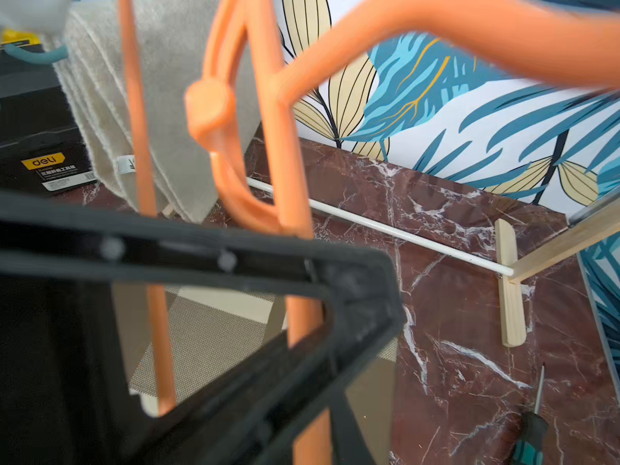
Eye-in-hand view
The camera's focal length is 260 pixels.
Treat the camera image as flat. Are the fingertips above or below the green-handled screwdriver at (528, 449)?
above
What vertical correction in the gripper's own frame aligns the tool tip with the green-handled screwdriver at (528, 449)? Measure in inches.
down: 10.8 in
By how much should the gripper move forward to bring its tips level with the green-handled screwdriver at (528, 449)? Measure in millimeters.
110 mm
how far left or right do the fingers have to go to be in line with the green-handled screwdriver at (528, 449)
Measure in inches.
right: 10.3 in
